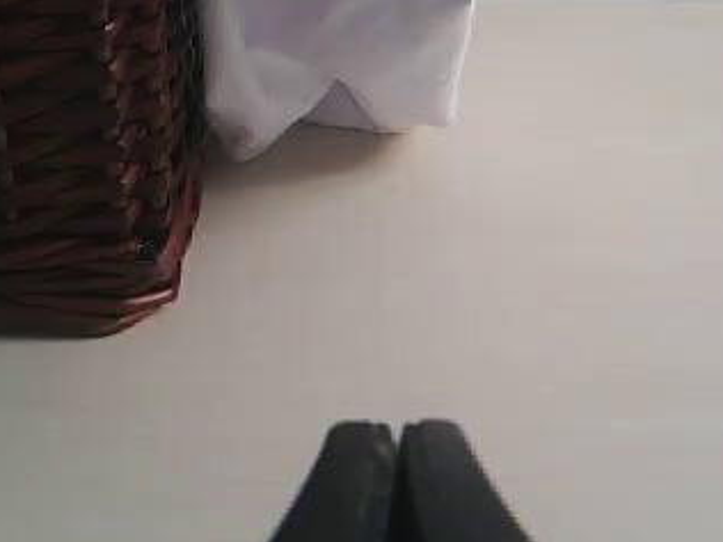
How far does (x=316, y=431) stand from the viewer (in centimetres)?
37.8

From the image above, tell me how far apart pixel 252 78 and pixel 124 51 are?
96 millimetres

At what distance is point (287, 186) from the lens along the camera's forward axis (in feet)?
1.635

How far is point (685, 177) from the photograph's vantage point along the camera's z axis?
19.92 inches

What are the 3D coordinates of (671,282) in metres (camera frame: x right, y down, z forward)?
(0.122, 0.004, 0.443)

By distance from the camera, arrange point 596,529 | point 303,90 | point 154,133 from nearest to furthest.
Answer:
1. point 596,529
2. point 154,133
3. point 303,90

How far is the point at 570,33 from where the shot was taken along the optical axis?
631 millimetres

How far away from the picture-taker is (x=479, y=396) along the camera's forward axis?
0.391 m

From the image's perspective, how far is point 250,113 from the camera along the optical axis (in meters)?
0.468

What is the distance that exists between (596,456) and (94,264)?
0.598 feet

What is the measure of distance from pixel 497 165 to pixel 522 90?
0.258 ft

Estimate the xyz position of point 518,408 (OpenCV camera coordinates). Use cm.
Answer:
(5.3, 4.6, 38.6)

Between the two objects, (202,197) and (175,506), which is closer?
(175,506)

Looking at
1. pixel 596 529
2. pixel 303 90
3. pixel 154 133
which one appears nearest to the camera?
pixel 596 529

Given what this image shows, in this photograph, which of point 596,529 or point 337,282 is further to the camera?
point 337,282

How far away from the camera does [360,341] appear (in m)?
0.413

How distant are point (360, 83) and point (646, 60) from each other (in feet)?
0.666

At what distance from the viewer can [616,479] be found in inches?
14.20

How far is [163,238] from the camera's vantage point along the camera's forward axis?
0.422 metres

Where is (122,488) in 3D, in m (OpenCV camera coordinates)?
(-0.074, 0.067, 0.358)

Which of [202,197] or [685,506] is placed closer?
[685,506]

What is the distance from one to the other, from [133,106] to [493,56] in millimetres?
270
